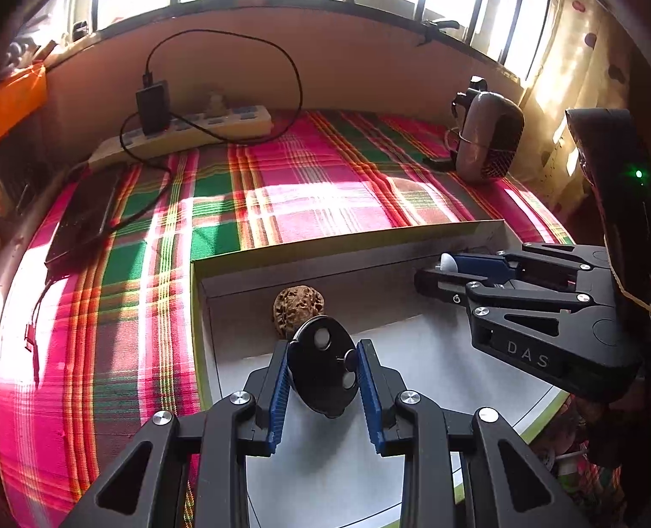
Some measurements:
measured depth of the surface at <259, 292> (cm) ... 15.4
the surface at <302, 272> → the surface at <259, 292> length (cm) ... 2.9
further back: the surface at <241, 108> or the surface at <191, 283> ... surface at <241, 108>
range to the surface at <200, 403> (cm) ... 8.0
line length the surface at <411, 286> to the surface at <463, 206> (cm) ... 15.6
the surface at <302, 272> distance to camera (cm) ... 15.7
